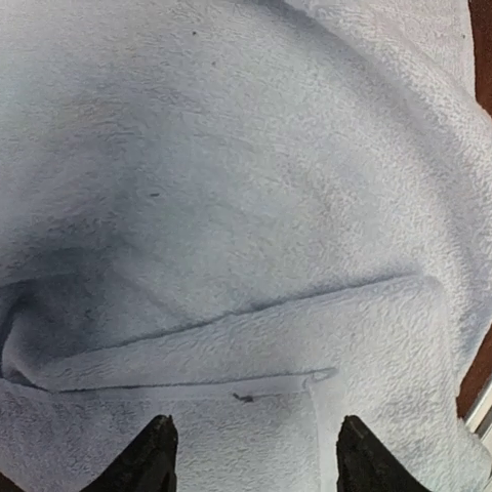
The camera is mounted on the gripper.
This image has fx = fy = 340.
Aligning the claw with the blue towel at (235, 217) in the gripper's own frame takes 0.9 centimeters left and 4.4 centimeters up.
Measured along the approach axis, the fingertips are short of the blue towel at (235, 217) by 7.0 centimeters.
